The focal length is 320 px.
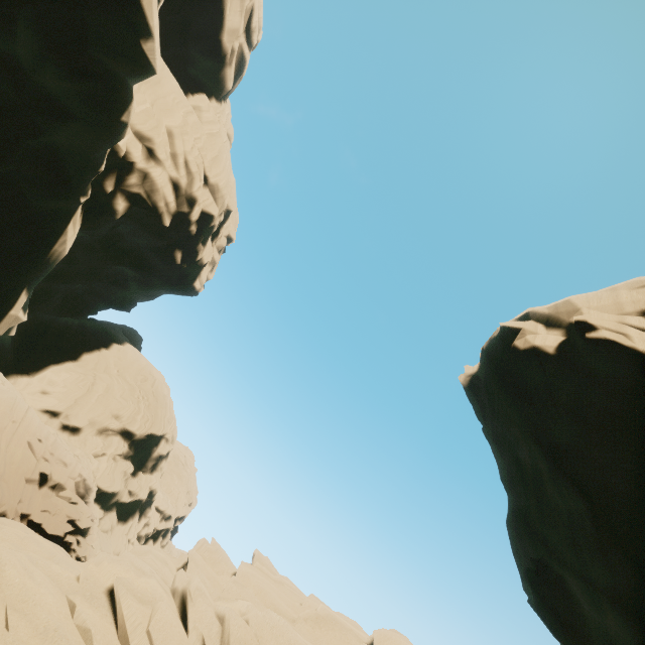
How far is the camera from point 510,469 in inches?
617

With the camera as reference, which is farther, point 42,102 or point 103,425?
point 103,425

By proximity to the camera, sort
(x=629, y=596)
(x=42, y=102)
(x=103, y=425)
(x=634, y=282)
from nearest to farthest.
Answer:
(x=629, y=596) < (x=634, y=282) < (x=42, y=102) < (x=103, y=425)

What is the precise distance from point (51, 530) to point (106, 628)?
19.0m

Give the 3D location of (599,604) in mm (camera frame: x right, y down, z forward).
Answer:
(8008, 8154, 9336)

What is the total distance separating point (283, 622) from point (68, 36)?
22.2m

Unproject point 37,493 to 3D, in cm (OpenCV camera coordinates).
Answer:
(-1573, 944, 1781)

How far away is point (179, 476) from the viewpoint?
54.6 m

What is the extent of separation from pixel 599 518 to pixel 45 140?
28373mm

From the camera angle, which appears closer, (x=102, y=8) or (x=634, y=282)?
(x=634, y=282)

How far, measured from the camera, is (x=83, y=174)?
60.2ft

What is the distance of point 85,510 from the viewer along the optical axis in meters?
20.4

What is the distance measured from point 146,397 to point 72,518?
1377 centimetres

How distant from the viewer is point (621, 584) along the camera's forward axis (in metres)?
8.73

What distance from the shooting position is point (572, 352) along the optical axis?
1210 centimetres

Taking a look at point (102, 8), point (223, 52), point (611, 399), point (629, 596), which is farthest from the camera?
point (223, 52)

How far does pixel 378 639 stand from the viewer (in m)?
7.35

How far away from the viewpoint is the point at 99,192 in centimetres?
2231

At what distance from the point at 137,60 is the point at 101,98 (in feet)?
8.39

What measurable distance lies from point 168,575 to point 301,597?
4.27m

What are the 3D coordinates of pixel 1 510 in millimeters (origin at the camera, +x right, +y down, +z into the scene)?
(-14424, 8446, 14492)

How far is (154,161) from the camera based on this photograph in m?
24.9

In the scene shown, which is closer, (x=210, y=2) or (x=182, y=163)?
(x=182, y=163)
